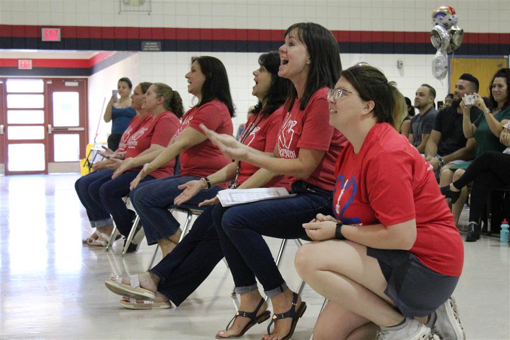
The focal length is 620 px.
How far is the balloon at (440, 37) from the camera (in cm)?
796.5
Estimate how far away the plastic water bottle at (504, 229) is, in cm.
482.8
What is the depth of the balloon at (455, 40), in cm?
803.9
